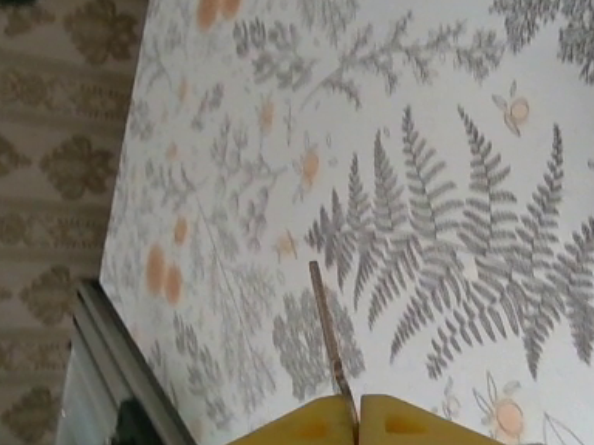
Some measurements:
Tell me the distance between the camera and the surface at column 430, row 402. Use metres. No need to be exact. Around 0.22 m.
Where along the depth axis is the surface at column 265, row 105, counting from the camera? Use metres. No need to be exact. About 0.35 m from the camera.
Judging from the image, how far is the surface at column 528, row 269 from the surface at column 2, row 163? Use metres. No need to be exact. Around 0.56 m.
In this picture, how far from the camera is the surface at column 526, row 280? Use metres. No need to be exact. I'd say 0.19 m.
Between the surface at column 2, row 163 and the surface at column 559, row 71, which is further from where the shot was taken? That's the surface at column 2, row 163.
